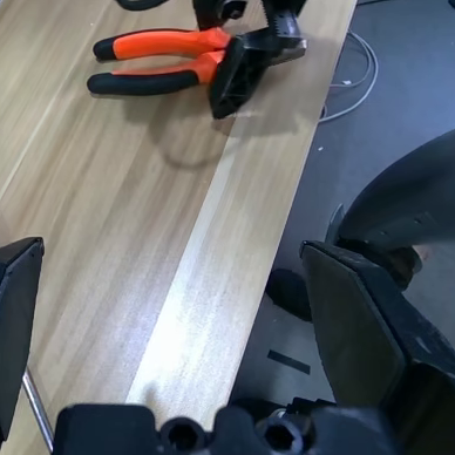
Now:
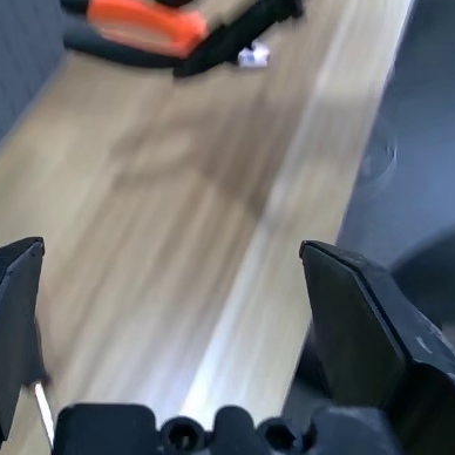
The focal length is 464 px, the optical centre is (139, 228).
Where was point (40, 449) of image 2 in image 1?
hidden
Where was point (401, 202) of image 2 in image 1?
[381, 121]
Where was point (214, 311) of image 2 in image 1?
[181, 236]
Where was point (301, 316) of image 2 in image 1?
[271, 236]
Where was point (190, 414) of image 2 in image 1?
[160, 340]
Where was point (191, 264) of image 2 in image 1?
[157, 190]
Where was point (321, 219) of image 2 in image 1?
[291, 136]
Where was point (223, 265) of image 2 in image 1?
[190, 189]
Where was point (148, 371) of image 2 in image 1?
[116, 300]
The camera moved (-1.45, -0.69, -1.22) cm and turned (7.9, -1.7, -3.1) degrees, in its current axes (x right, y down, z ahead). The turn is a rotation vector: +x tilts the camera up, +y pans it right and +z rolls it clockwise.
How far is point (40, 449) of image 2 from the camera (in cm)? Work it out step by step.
In image 1: hidden, so can't triangulate
Depth by eye ≈ 27.7 cm
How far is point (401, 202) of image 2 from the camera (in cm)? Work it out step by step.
In image 1: (381, 121)
Lens distortion: small
With the camera's turn undone = (381, 121) rotated by (-7.9, 1.7, 3.1) degrees = (397, 199)
Shift in x = 397 - 401 = -4 px, too small to triangulate
Depth by eye ≈ 100.2 cm
